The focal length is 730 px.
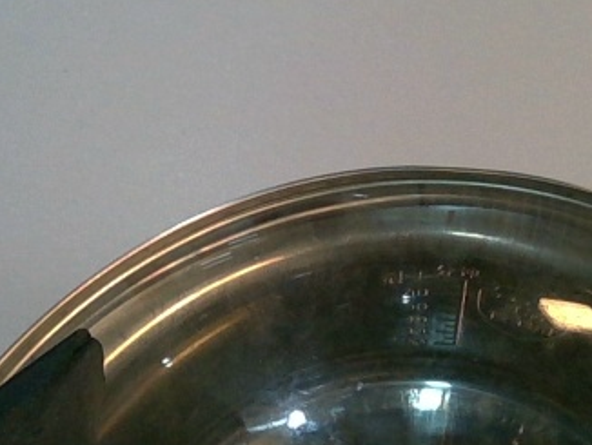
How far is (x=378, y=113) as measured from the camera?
1.324 ft

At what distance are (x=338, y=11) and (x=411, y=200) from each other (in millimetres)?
293

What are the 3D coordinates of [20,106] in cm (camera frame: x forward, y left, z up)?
(44.8, 16.7, 7.1)

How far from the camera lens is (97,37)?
0.477m

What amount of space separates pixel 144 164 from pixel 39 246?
70 mm

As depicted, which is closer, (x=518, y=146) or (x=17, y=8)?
(x=518, y=146)

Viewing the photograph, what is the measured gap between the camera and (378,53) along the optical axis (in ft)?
1.419

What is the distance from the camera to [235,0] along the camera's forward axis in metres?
0.479

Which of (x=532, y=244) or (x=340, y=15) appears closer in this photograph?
(x=532, y=244)

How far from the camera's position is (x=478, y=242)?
0.633 feet

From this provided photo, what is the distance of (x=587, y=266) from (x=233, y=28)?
0.329 meters

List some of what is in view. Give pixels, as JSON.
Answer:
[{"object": "lid", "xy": [482, 309]}]

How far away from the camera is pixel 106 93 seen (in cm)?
44.4

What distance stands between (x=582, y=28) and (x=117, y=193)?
287mm

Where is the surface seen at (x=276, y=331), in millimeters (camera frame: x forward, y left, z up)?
(198, 5, -30)

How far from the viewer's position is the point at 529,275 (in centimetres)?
19.3

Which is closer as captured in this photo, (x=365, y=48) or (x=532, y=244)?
(x=532, y=244)

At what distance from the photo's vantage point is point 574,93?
1.295 ft
